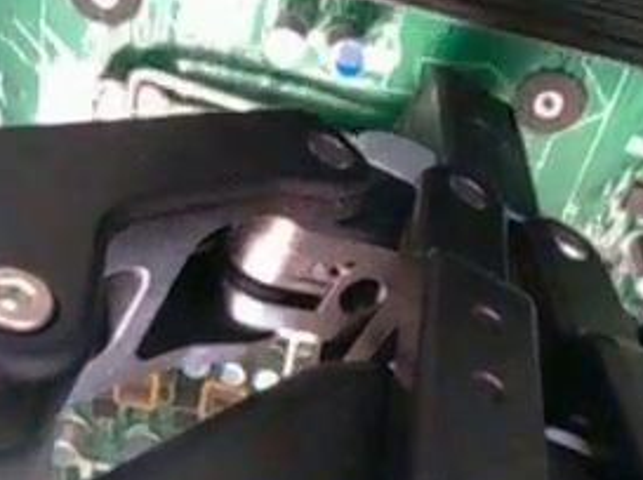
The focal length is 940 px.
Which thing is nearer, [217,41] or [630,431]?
[630,431]

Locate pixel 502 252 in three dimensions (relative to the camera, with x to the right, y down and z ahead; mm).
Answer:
(22, 1, 111)

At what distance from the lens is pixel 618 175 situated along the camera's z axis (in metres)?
0.161

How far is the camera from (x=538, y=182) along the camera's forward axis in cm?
16.4

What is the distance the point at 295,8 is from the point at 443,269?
0.219ft

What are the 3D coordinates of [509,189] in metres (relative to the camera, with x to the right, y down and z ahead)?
(0.027, -0.007, 0.130)

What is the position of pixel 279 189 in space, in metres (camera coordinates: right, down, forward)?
(-0.005, -0.006, 0.108)

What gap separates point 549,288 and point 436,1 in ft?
0.166

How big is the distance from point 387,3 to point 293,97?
25mm

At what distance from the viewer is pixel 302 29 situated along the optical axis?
0.148 m

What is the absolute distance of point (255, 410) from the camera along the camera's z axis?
85mm

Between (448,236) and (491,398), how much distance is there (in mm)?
29

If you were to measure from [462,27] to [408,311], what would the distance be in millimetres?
67

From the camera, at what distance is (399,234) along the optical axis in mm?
119

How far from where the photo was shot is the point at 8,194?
8.6 centimetres

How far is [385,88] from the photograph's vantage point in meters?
0.156

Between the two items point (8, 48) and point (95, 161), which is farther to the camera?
point (8, 48)

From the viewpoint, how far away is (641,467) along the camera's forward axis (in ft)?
0.285

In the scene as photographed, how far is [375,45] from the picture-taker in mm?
152
